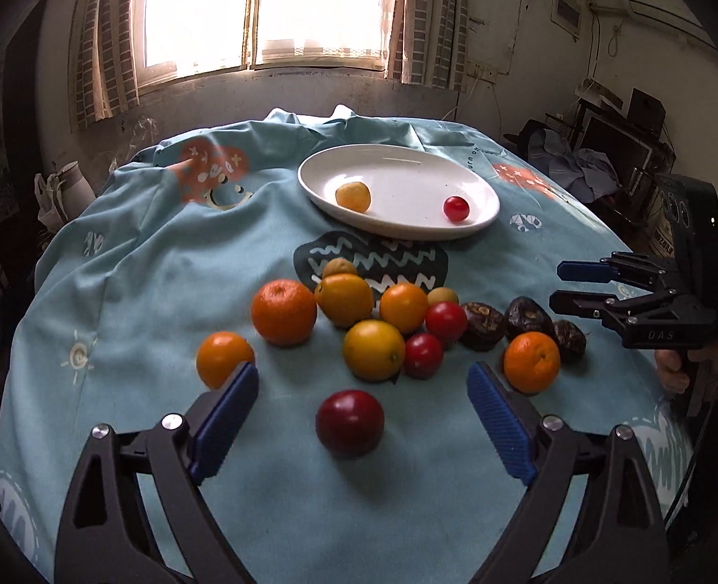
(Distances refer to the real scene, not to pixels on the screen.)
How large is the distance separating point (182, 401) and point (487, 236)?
33.8cm

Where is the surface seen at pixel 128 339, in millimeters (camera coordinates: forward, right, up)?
(173, -187, -40)

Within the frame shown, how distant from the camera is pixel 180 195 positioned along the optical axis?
29.6 centimetres

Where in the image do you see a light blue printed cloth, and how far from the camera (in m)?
(142, 278), 0.211 m

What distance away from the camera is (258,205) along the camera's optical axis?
1.011ft

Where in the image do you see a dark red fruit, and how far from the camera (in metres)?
[351, 422], 0.132 metres

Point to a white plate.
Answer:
[474,224]

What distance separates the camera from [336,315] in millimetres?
197

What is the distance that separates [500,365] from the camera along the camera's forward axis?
0.641 ft

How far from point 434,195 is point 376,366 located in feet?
0.93

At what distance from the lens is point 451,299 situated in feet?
0.71

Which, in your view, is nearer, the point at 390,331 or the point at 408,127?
the point at 390,331

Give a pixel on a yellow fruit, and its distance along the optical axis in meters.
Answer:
(353, 196), 0.285 meters

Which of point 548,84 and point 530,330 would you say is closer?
point 530,330

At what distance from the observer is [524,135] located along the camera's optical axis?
1013mm

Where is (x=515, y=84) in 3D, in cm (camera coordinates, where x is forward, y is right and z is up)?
(100.0, 79.2, 104.5)

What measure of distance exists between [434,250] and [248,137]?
0.33 metres

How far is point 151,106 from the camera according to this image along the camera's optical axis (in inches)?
28.68

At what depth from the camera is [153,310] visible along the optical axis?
0.637ft

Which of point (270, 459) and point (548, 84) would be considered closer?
point (270, 459)

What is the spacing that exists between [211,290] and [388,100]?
116.8cm

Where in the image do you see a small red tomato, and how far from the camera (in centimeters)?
(455, 209), 30.0 centimeters
